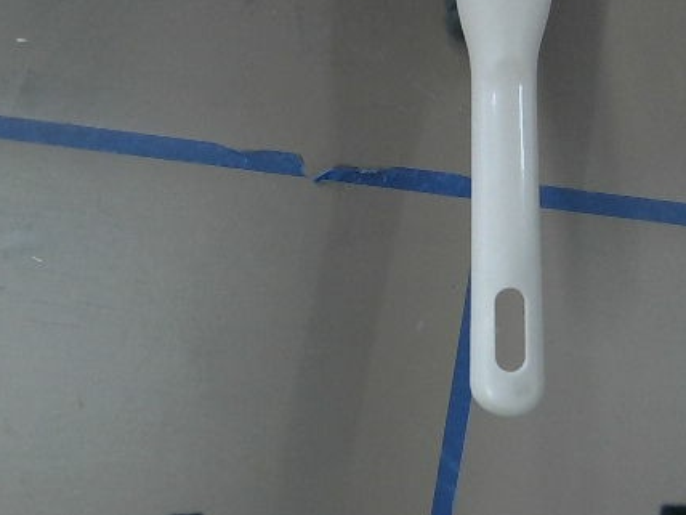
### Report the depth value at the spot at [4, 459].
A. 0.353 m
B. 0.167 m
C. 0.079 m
A

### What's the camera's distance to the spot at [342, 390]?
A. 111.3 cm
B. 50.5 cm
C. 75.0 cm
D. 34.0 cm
D

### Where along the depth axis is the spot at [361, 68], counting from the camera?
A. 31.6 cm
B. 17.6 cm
A

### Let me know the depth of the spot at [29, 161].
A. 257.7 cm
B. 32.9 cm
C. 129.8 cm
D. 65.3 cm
B

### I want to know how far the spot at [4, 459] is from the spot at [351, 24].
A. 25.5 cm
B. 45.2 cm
A

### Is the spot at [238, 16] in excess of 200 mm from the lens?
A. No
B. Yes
B

